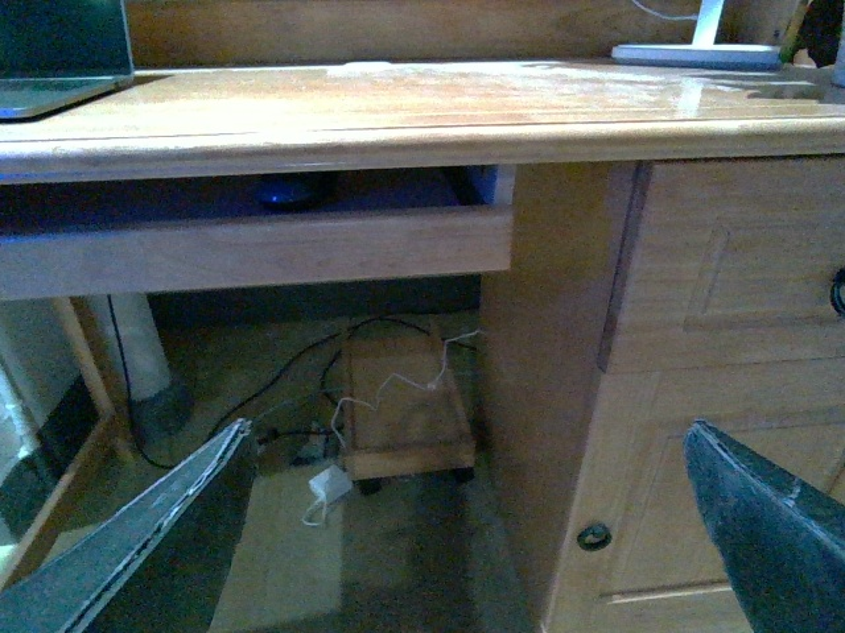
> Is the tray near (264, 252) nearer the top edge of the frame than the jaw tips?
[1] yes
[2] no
1
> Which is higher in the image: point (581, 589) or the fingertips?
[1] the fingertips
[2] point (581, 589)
1
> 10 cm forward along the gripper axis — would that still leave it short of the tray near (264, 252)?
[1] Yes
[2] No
1
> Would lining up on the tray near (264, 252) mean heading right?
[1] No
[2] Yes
1
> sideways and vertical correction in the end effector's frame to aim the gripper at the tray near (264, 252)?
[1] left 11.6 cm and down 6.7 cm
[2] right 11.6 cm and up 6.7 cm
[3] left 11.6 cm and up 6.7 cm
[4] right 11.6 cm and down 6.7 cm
1
